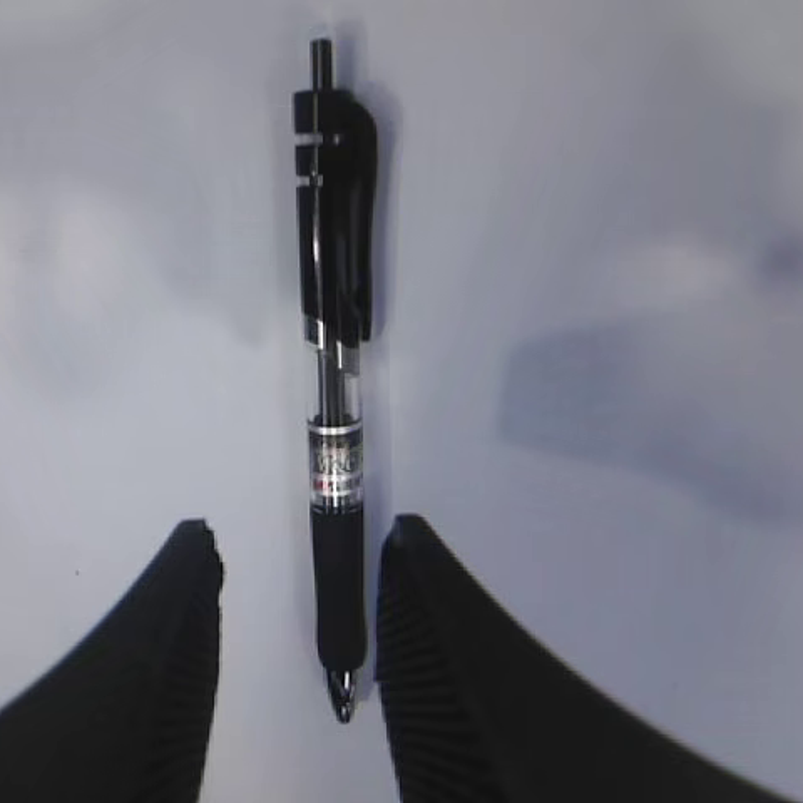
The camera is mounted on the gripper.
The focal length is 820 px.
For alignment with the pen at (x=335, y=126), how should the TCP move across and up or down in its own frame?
It's 0.4 in right and 2.0 in up in the gripper's frame.
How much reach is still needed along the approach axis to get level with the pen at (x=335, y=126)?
2.3 in in the pointing direction.
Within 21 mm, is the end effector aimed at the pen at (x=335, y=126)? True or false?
false
